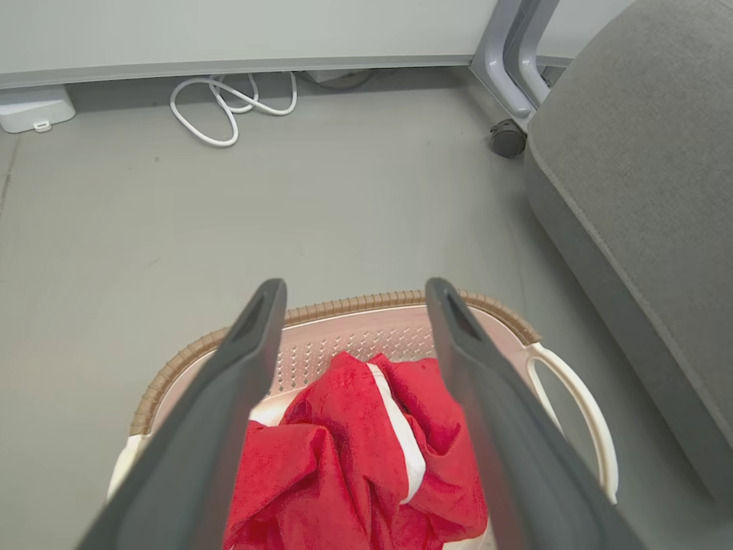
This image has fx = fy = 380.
Input: Is the small white box at (x=30, y=109) more distant from the camera than 1000mm? Answer yes or no.
Output: No
Input: Tell me the distance between the camera and the grey sofa seat at (x=705, y=190).
Output: 302mm
Input: How far from the camera would you say the spot at (x=261, y=155) is?
Output: 548mm
Input: How long would a straight line from the grey sofa seat at (x=705, y=190) to the small white box at (x=30, y=109) be?
Output: 779mm
Input: I need to know which is nearer the camera, the spot at (x=527, y=347) or the spot at (x=224, y=256).
Output: The spot at (x=527, y=347)
Input: Say the depth of the spot at (x=120, y=168).
Output: 494mm
